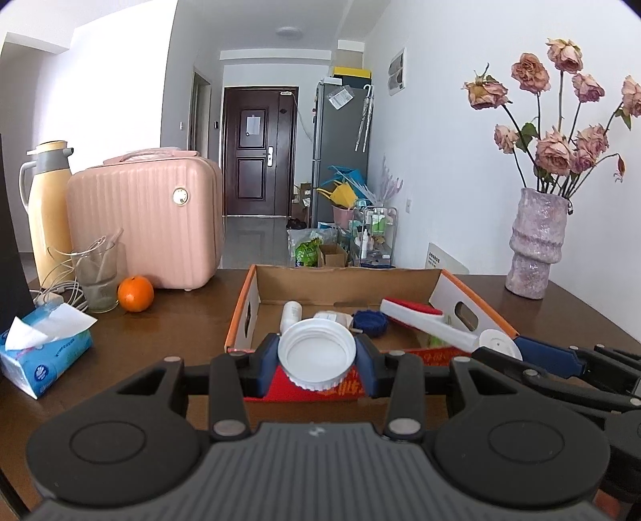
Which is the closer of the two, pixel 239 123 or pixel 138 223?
pixel 138 223

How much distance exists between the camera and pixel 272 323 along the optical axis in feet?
1.432

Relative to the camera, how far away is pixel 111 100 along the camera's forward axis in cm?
200.3

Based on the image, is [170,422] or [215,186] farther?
[215,186]

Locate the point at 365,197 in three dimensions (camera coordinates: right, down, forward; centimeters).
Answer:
(40.9, -60.0, 252.2)

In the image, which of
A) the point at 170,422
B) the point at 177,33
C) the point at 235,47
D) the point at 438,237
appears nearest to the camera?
the point at 170,422

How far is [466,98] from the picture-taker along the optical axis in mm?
1104

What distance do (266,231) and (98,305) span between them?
3597mm

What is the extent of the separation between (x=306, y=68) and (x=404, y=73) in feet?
9.361

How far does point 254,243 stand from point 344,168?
1.402 meters

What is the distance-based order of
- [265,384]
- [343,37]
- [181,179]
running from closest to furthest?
1. [265,384]
2. [181,179]
3. [343,37]

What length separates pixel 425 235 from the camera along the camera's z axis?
1639 mm

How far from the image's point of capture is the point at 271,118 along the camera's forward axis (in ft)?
13.932

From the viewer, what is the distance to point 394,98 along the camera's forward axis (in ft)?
6.757

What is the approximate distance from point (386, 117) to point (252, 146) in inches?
106.42

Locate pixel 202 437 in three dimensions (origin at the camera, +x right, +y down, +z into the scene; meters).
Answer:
(-0.026, 0.039, 0.056)

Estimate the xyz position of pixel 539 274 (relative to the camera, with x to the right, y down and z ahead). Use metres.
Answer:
(0.495, 0.017, 0.535)

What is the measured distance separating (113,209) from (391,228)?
6.187 ft

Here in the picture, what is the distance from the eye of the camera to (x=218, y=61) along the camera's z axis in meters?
3.530

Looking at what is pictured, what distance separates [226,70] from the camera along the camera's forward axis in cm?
384.5

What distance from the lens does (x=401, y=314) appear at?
397 millimetres

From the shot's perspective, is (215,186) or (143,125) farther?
(143,125)

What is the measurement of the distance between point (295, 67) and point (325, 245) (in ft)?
10.417
